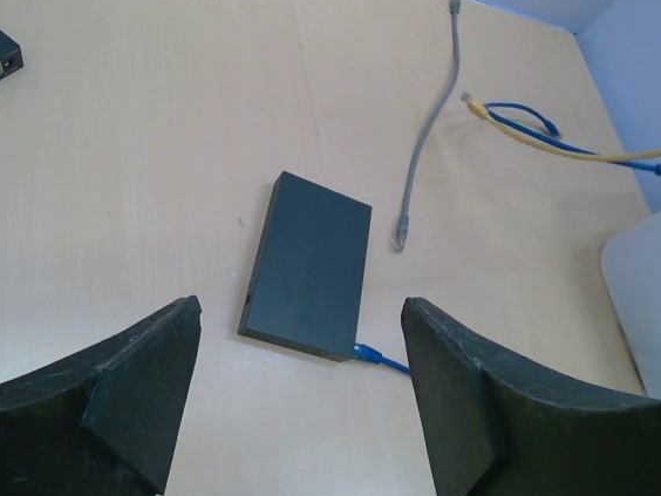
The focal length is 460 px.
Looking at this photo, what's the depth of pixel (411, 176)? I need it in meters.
0.534 metres
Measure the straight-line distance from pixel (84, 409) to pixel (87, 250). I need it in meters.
0.315 metres
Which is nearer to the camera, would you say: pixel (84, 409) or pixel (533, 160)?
pixel (84, 409)
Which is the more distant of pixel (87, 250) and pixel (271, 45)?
pixel (271, 45)
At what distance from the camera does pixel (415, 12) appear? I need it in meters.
0.665 metres
